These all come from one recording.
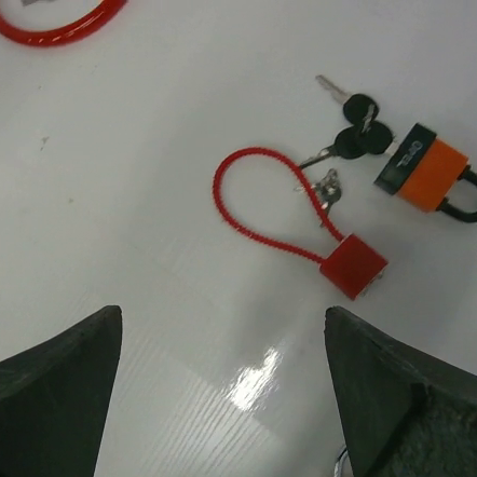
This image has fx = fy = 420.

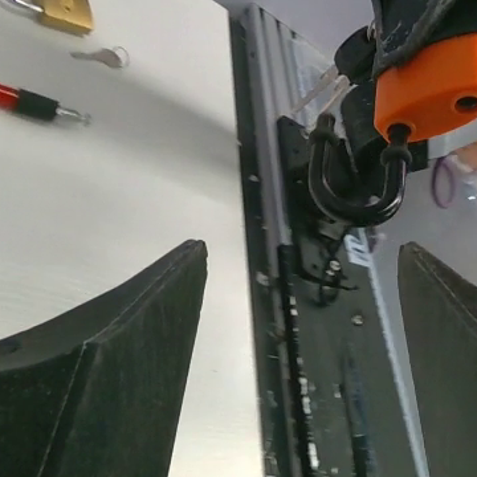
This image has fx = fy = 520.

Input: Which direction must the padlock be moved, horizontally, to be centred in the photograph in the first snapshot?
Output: Left.
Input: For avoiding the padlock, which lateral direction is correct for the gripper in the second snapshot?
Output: Right.
